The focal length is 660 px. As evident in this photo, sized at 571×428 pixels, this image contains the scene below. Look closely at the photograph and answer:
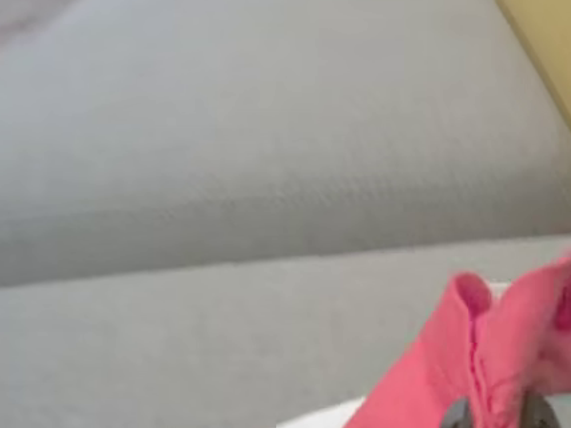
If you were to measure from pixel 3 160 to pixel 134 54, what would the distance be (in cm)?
19.9

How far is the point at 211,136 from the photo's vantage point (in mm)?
556

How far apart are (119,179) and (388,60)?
0.272 m

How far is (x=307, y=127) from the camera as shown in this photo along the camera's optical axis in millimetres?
548

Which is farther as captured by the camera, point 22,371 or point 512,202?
point 512,202

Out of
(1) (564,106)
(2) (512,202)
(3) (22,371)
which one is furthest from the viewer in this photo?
(1) (564,106)

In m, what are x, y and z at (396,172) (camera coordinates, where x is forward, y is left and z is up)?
(0.496, -0.080, 0.031)

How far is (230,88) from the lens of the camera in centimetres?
62.6

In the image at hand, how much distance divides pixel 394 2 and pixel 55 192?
0.475 m

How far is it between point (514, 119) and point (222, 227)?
0.826ft

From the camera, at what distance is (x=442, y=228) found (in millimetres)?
481

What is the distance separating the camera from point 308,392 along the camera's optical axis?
0.260 meters

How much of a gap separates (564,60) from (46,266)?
469mm

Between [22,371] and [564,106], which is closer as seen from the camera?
[22,371]

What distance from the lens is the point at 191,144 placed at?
21.69 inches

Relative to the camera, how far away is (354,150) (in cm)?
51.8

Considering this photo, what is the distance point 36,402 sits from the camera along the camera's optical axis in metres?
0.285

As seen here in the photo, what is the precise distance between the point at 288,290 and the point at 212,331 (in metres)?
0.042

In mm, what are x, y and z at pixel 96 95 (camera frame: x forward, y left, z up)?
(651, 149, 93)

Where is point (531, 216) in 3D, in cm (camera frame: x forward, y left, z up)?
(48.3, -18.0, 0.3)

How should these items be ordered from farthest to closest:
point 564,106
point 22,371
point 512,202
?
point 564,106 > point 512,202 > point 22,371

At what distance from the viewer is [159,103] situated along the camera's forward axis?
2.025ft
